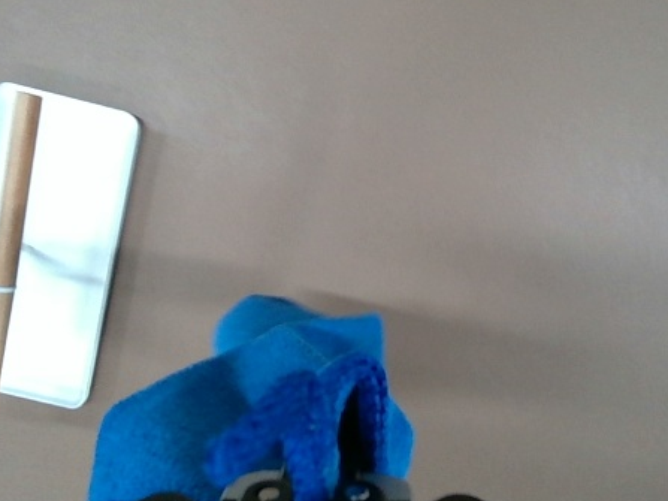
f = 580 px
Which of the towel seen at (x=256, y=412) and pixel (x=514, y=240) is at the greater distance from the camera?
pixel (x=514, y=240)
